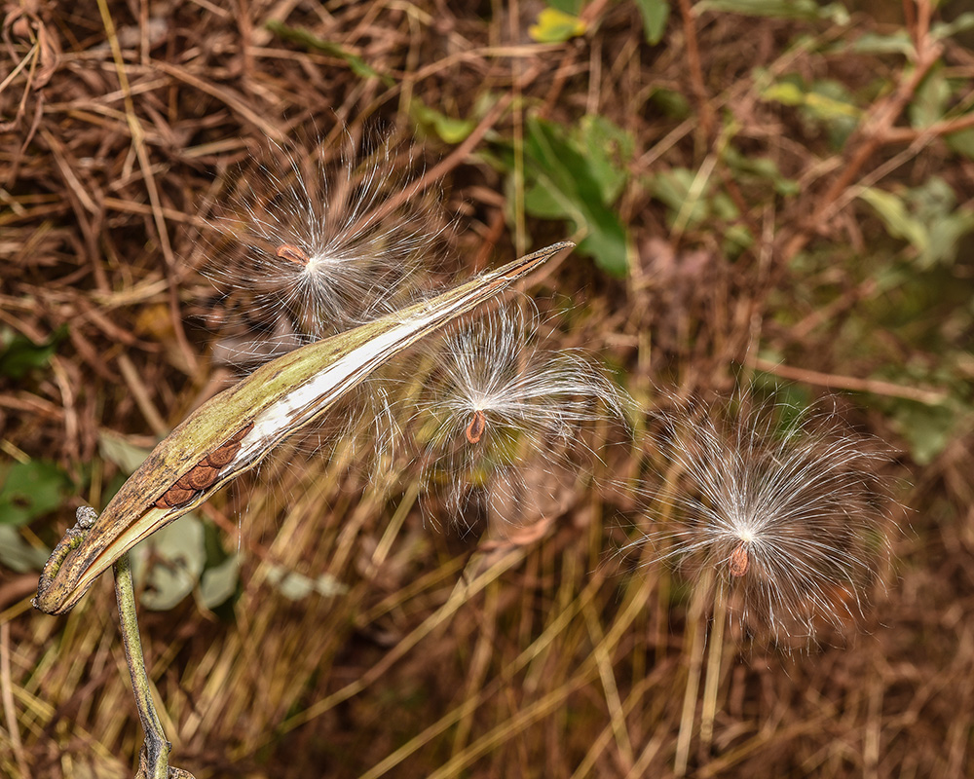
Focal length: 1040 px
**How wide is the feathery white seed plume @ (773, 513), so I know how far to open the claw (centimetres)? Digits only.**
5.5

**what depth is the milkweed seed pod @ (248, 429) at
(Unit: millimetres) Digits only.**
160

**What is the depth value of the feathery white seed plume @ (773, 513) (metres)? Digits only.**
0.199

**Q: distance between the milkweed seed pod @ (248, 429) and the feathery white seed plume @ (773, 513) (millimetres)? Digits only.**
101

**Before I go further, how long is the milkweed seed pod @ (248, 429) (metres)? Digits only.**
0.099

